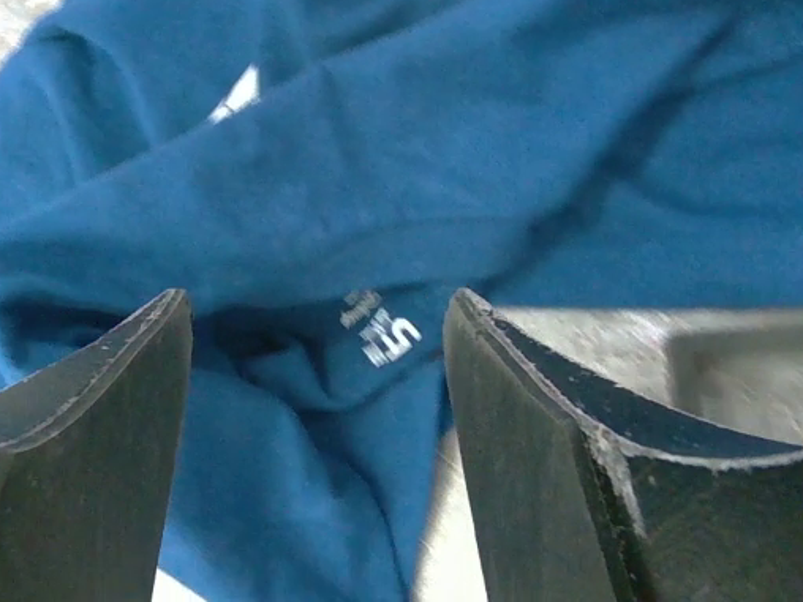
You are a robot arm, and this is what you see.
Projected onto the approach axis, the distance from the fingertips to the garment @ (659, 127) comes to 10.0 centimeters.
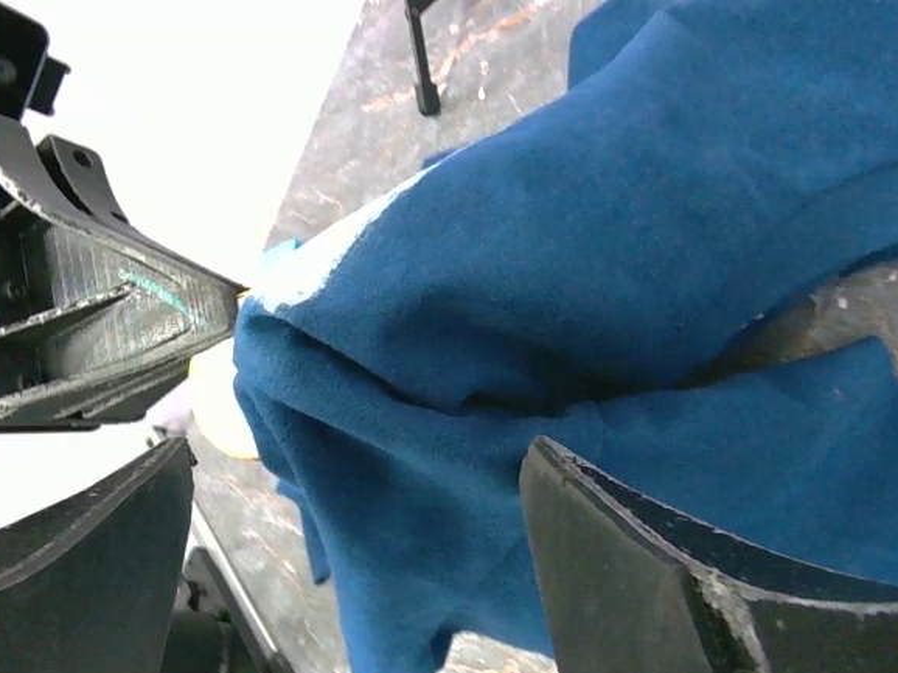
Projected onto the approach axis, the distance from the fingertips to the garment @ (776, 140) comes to 8.7 centimeters.
